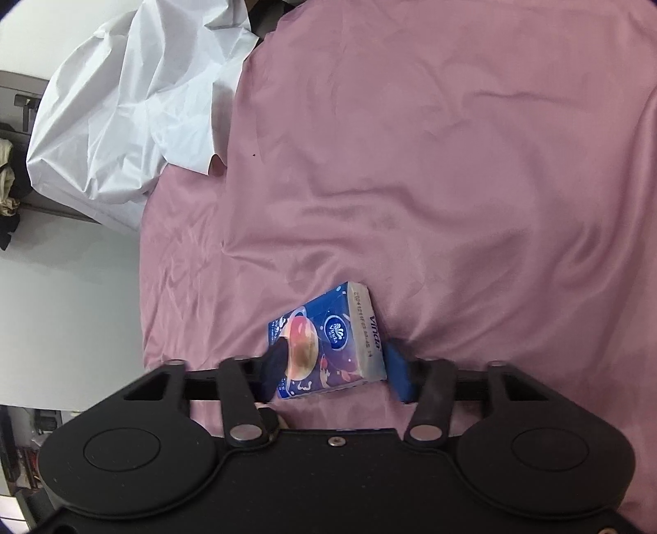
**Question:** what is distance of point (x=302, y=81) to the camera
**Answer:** Maybe 0.226 m.

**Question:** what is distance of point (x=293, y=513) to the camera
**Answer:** Maybe 0.037 m.

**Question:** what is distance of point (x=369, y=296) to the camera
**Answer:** Maybe 0.156 m.

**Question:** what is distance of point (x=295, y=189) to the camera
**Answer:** Maybe 0.214 m.

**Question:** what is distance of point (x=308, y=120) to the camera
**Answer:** Maybe 0.215 m.

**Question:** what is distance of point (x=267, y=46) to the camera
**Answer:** Maybe 0.275 m.

